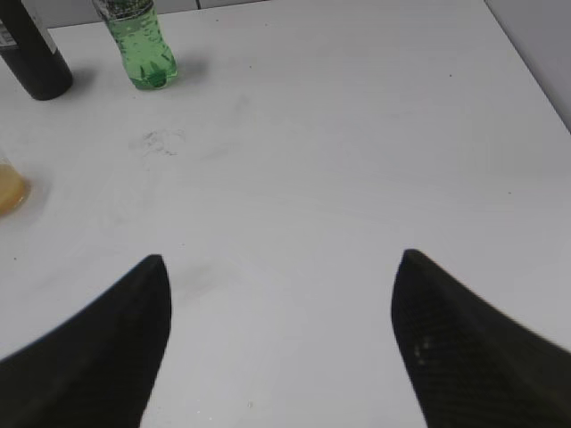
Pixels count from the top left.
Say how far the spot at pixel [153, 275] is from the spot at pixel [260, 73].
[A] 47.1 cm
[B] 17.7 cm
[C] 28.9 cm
A
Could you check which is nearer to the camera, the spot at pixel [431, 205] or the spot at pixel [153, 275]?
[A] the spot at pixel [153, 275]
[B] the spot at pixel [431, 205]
A
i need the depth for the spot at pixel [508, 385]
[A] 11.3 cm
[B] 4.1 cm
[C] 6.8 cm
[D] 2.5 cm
C
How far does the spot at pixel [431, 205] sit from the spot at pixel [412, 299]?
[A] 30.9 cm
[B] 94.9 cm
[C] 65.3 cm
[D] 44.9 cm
A
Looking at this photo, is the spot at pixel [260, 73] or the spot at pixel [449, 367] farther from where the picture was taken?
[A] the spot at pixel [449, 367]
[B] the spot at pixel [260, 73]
B
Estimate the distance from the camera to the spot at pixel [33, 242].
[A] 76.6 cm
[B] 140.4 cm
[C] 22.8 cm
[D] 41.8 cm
D
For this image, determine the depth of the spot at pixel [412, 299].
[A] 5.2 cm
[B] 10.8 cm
B
